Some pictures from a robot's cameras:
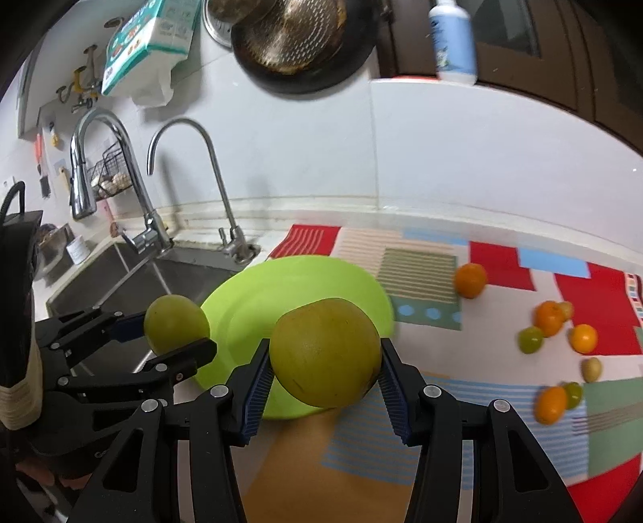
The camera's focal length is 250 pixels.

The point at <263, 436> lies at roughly 0.168 metres from the camera.
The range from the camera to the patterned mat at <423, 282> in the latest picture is 0.293 metres.
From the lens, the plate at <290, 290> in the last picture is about 0.305 metres away.
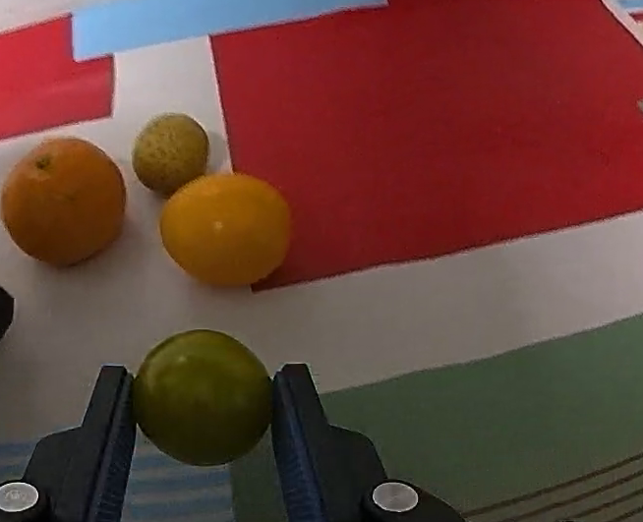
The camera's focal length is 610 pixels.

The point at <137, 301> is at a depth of 0.178 metres.
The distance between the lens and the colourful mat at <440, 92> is 0.237 metres.
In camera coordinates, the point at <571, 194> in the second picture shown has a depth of 0.202 metres.
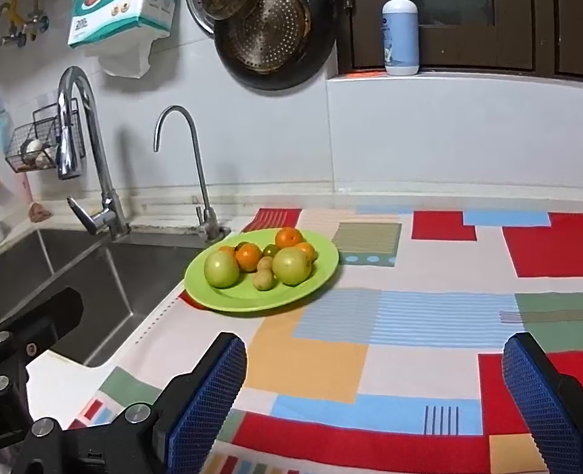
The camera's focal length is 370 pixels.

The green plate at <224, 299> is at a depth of 0.465 metres.
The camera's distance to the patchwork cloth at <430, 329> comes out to 0.373 metres.
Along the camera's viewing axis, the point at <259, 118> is 0.674 metres out.
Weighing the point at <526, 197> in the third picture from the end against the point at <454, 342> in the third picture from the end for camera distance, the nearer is the point at <454, 342> in the third picture from the end.
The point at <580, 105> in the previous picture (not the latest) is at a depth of 0.233 metres.
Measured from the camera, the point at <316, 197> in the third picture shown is 0.694 metres away.
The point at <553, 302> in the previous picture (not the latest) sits 0.173 metres from the camera.
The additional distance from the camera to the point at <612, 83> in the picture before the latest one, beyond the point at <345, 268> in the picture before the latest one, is 0.058 metres.
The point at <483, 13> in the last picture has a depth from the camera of 0.514 metres.
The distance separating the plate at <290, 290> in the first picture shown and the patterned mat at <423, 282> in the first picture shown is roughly 0.166 metres.
